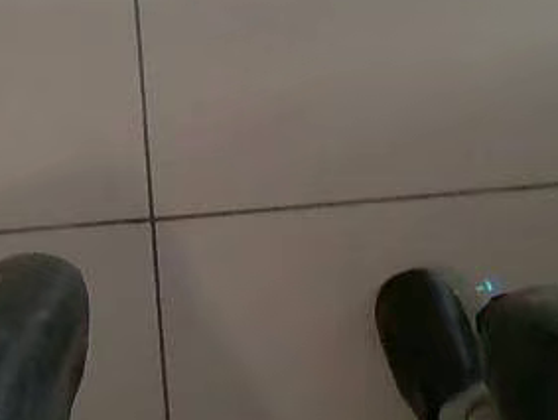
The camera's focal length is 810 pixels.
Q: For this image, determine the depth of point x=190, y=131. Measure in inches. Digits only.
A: 23.8
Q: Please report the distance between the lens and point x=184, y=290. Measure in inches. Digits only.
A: 24.1
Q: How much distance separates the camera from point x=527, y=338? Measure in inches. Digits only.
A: 3.6
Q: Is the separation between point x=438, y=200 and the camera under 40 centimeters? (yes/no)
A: No
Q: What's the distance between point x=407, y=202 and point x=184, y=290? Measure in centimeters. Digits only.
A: 19.0
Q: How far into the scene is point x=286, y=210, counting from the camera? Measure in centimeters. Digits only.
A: 61.6
